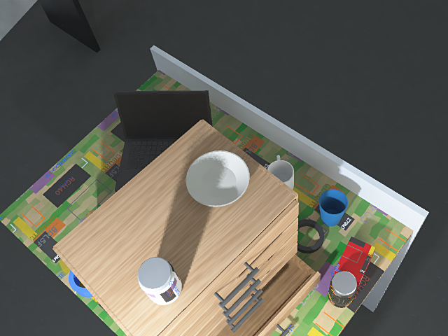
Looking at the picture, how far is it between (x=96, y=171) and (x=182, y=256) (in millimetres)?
743

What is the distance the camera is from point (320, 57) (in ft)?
10.11

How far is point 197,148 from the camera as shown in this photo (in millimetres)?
1248

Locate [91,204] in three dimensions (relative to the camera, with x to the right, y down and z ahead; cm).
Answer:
(-43.9, 11.9, 167.8)

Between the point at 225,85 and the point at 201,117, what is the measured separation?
1414mm

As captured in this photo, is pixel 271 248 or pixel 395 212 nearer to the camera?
pixel 271 248

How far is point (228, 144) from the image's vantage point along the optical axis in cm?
124.2

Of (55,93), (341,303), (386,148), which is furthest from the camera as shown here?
(55,93)

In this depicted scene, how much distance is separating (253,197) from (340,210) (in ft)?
1.55

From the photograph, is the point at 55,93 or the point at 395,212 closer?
the point at 395,212

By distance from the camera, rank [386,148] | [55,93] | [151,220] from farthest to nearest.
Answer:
1. [55,93]
2. [386,148]
3. [151,220]

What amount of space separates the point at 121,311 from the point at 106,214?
0.23m

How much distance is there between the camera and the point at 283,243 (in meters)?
1.28

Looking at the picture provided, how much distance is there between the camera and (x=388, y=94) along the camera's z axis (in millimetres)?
2888

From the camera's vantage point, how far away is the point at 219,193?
1.17 m

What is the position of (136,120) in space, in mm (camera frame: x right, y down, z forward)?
(-296, -161, 1722)

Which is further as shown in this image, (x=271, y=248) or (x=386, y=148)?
(x=386, y=148)

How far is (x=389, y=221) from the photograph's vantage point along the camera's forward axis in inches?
60.29

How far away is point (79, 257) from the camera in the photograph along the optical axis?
1135 mm

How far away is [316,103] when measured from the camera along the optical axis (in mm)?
2912

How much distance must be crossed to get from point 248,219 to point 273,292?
1.335ft

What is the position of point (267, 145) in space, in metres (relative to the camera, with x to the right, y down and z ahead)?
(0.148, -0.077, 1.717)

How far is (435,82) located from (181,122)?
1830 mm
